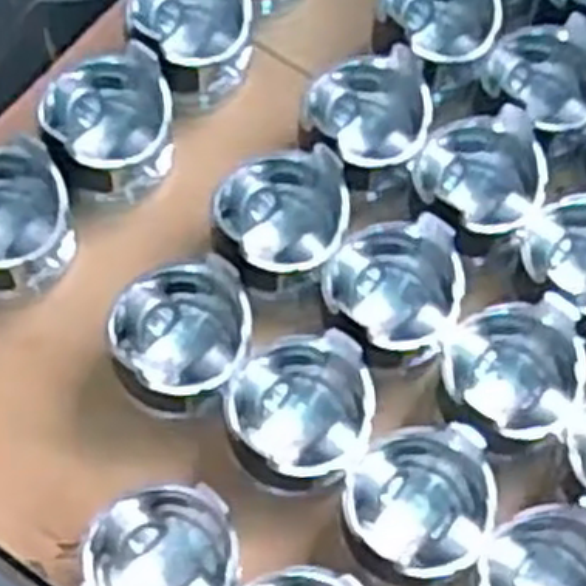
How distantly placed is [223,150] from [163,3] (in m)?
0.11

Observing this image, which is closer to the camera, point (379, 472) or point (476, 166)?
point (379, 472)

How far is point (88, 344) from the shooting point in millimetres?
694

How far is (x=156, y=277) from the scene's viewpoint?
68.0cm

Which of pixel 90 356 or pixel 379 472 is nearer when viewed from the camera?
pixel 379 472

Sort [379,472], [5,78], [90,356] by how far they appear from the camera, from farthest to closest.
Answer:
[5,78]
[90,356]
[379,472]

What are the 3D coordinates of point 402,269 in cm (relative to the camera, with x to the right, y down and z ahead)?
(7.1, -1.5, 70.2)

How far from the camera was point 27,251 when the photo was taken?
2.231 feet

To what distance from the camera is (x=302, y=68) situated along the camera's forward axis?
31.21 inches

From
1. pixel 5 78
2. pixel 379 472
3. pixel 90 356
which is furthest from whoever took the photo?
pixel 5 78

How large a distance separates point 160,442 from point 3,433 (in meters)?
0.10

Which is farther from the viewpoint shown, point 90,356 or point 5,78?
point 5,78

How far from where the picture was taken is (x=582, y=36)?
74.6 centimetres

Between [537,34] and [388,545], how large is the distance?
0.36m

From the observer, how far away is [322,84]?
0.75m

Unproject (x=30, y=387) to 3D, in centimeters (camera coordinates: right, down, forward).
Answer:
(-16.7, 6.0, 68.8)

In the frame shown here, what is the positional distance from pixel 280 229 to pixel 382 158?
82mm

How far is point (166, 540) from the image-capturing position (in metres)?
0.62

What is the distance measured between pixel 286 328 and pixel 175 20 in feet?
0.78

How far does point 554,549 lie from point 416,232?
210 millimetres

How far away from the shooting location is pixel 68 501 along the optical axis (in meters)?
0.66

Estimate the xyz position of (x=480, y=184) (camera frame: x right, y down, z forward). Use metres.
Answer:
(0.128, -0.073, 0.746)

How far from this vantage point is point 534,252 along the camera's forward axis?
69.4 cm
